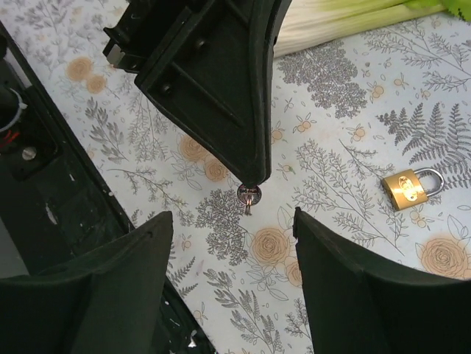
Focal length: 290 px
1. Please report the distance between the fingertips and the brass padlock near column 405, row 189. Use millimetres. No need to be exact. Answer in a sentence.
From the end effector fingertips to the brass padlock near column 405, row 189 it is 227mm.
